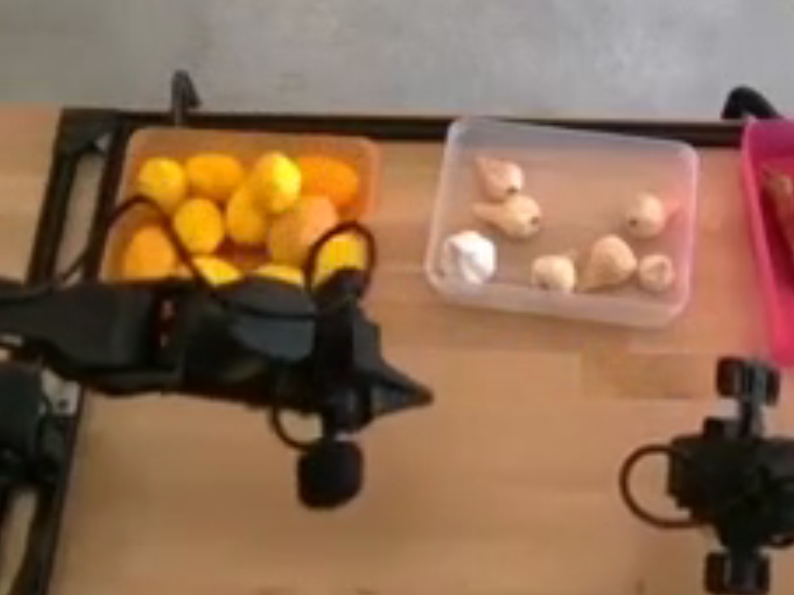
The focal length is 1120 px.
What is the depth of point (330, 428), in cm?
85.0
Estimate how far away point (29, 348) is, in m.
0.758
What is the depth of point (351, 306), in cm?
80.7
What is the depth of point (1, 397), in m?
0.902
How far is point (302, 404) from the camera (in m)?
0.838
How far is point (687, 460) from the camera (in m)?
0.796
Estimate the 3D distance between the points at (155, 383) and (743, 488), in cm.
39.9
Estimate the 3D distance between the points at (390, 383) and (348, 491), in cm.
10.9
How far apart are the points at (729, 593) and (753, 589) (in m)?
0.024
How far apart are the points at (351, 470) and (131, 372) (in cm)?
17.2
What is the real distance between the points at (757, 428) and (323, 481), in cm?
33.2
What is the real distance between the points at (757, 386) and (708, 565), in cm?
14.0
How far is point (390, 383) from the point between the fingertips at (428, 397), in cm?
3.9
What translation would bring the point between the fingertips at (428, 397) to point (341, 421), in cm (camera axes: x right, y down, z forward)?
-6.4, 1.5, -5.6
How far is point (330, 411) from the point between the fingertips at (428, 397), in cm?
9.5
